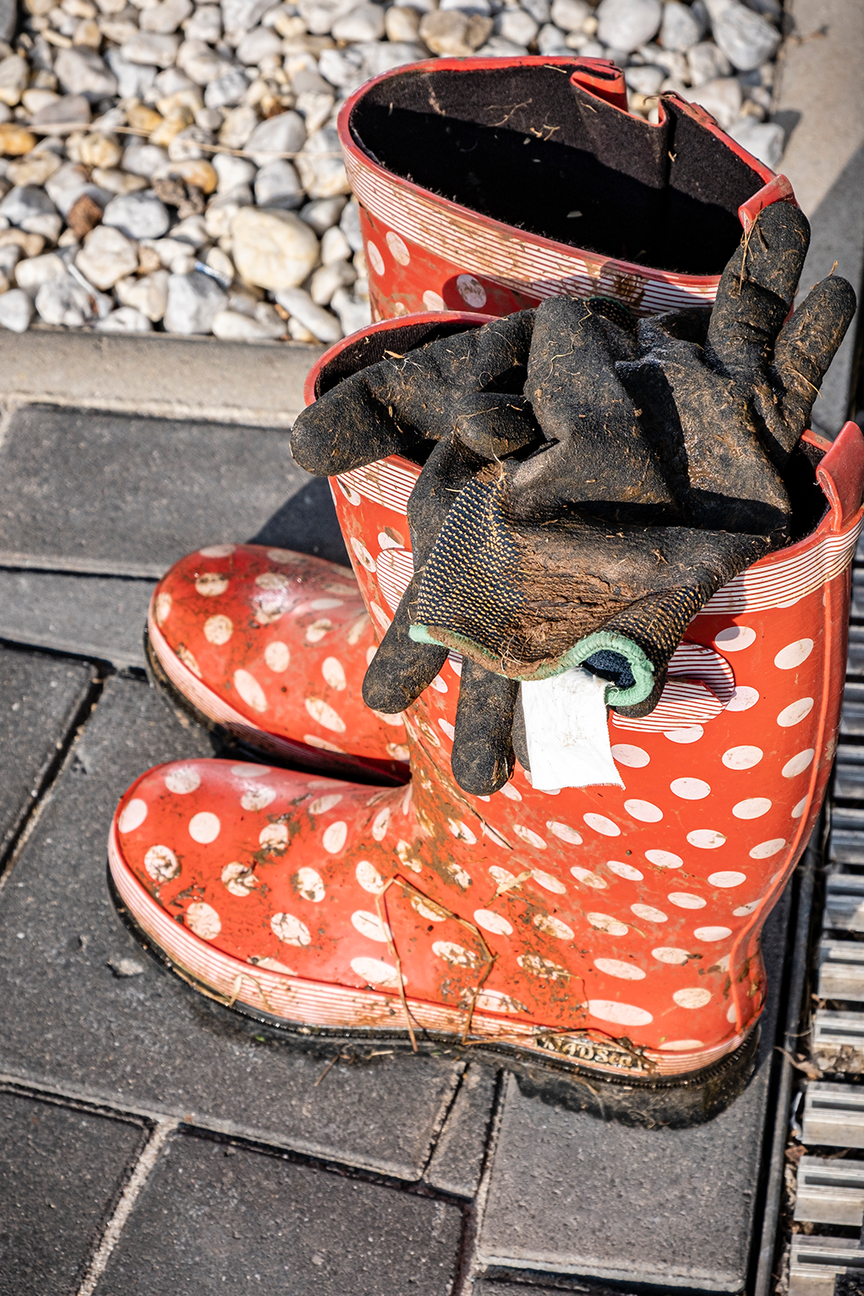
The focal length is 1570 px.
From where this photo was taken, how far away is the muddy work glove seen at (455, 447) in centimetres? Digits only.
51.2

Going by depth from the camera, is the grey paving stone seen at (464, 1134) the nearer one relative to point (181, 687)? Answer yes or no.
yes

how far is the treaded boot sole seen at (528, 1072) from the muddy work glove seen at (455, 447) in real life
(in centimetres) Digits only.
30.8

